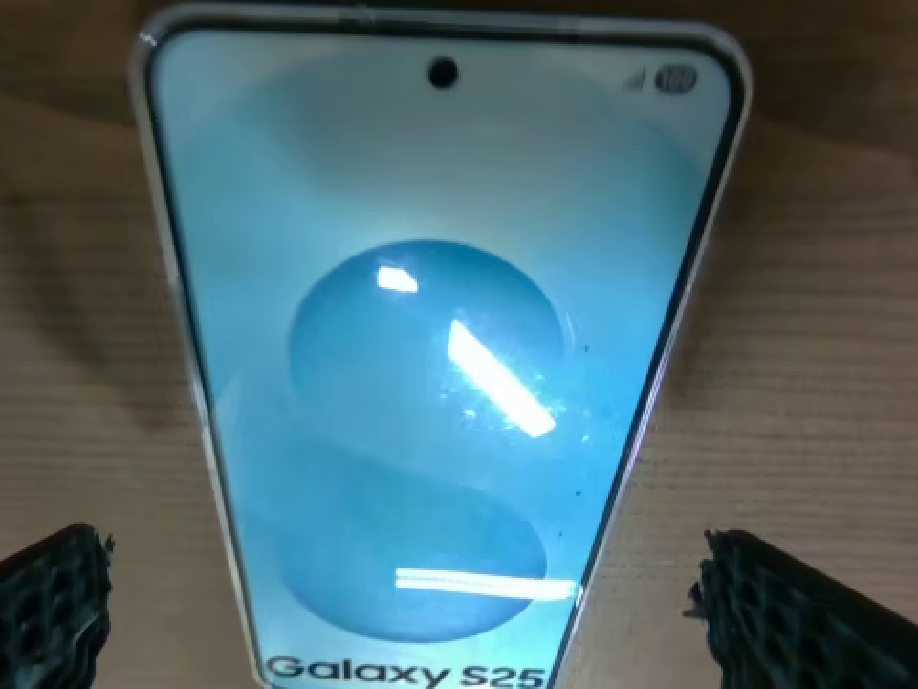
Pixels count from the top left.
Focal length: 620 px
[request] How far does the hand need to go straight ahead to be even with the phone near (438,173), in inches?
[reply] 0.4 in
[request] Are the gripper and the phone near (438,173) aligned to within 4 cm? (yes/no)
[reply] no
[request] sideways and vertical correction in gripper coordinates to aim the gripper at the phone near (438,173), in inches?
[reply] 0.2 in right, then 2.2 in up
